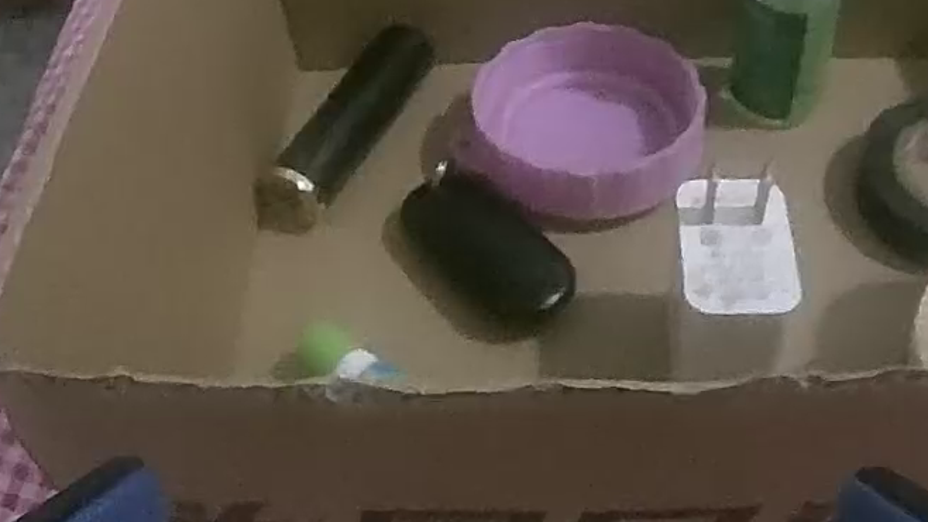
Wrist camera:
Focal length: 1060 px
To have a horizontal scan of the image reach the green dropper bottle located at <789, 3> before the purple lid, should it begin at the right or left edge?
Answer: right
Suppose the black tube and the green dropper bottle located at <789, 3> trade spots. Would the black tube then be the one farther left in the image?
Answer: no
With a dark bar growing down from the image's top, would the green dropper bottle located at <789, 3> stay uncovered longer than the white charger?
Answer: no
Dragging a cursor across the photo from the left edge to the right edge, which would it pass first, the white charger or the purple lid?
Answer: the purple lid
